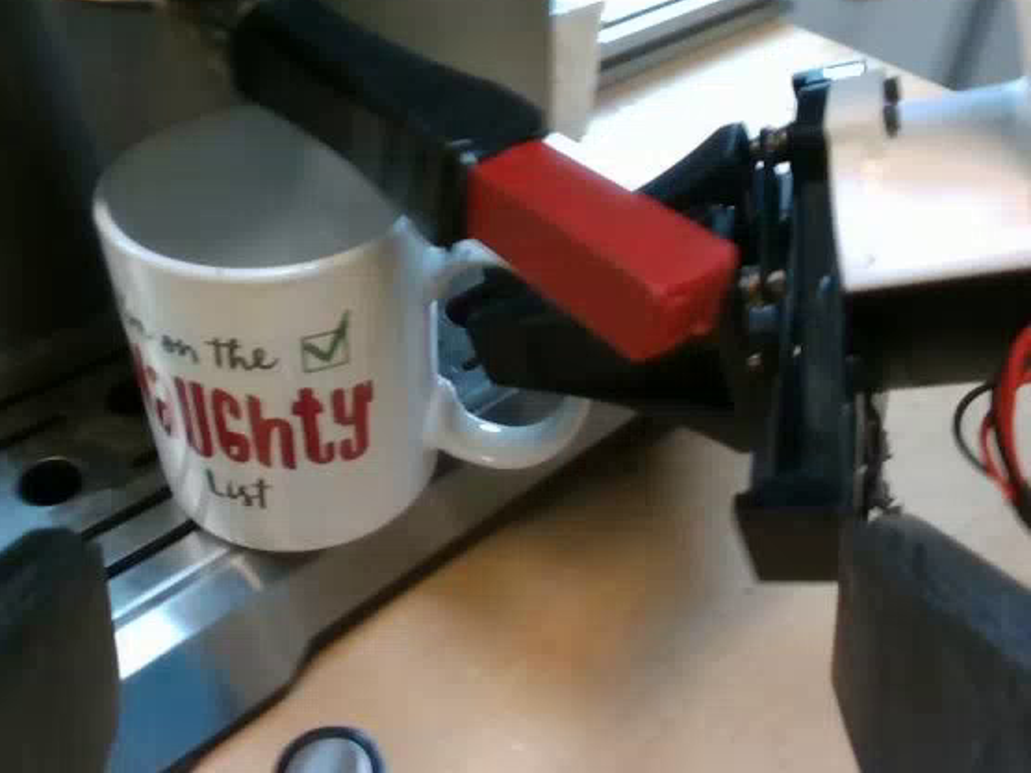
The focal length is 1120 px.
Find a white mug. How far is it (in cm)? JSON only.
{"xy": [279, 295], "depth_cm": 24.9}
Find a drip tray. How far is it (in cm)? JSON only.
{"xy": [217, 620], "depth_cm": 29.8}
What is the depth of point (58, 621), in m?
0.106
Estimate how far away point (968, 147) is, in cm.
22.1
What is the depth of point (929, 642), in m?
0.098
